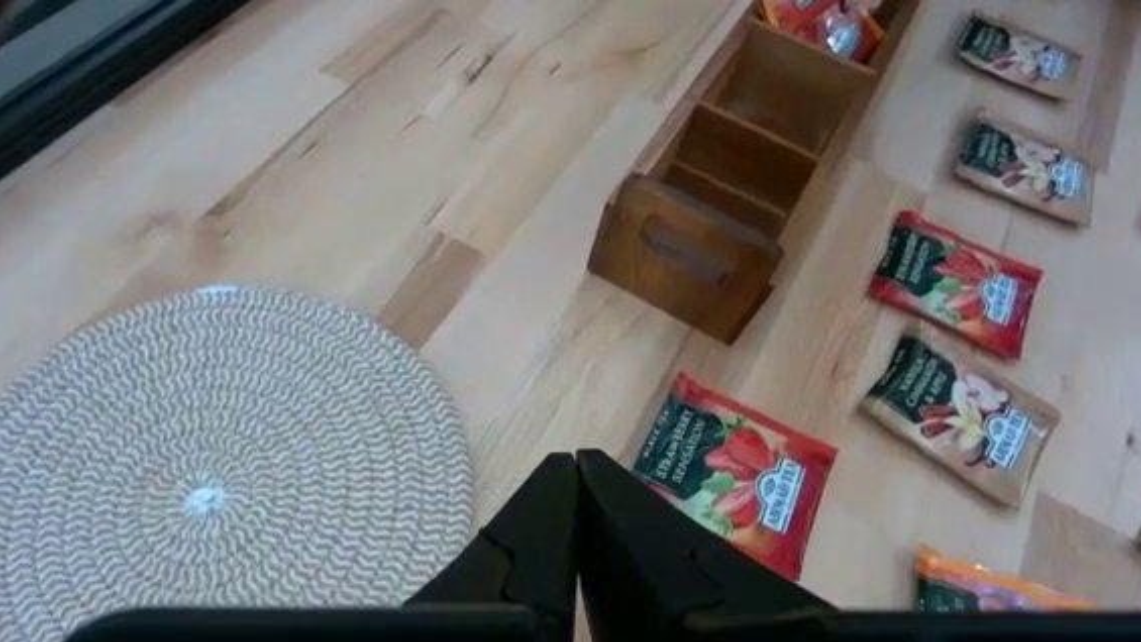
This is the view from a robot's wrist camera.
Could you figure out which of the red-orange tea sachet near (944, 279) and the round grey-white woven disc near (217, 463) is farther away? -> The red-orange tea sachet is further.
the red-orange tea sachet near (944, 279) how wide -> I'd put it at 7.4 centimetres.
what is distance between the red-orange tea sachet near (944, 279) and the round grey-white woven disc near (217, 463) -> Straight line: 34.8 centimetres.
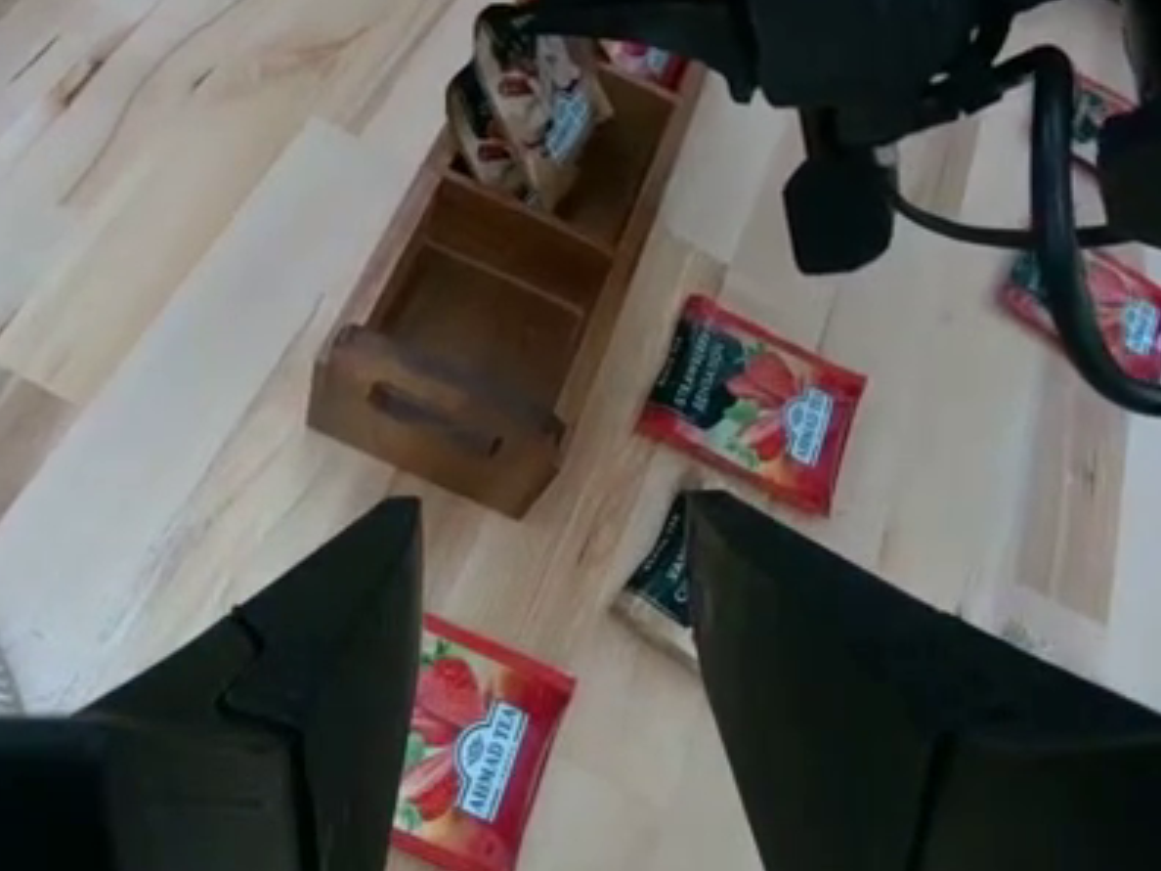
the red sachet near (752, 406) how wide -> I'd put it at 7.2 centimetres.
